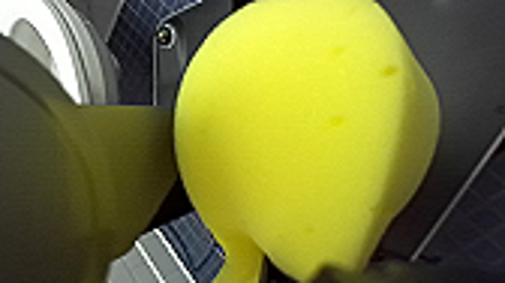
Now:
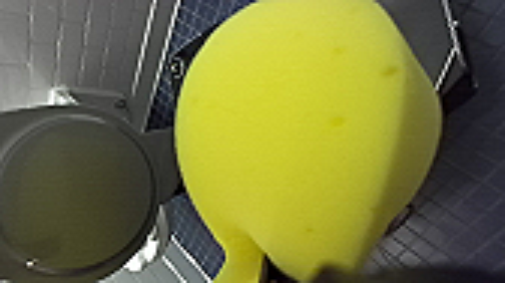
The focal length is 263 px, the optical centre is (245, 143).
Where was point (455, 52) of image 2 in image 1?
out of view
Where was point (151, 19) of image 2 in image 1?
out of view
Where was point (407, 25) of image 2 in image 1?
[491, 32]
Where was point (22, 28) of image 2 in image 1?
out of view
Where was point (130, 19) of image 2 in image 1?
out of view
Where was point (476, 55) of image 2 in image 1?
out of view
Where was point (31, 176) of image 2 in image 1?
out of view
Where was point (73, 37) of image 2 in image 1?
out of view
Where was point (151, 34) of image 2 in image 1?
out of view
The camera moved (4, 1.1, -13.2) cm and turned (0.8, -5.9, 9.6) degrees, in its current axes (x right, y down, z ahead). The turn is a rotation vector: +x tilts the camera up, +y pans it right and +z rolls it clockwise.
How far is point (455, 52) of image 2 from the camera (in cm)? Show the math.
Match in image 1: out of view, so can't triangulate
Depth by eye ≈ 39.7 cm
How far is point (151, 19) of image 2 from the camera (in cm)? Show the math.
Match in image 1: out of view, so can't triangulate
Depth by eye ≈ 97.7 cm
